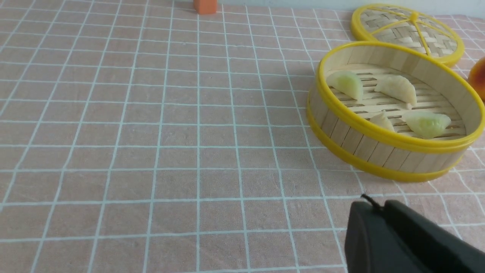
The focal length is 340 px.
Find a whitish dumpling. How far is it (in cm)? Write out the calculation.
Position in the image: (395, 86)
Endpoints: (394, 98), (403, 77)
Size in pixels = √((403 − 394)² + (98 − 77)²) = 23 px
Actual size ≈ 3.1 cm
Distance from the camera = focal length × actual size ÷ size in pixels = 340 × 3.1 ÷ 23 = 45.8 cm
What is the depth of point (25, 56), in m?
0.51
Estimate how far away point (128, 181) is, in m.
0.38
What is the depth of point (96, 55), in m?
0.53
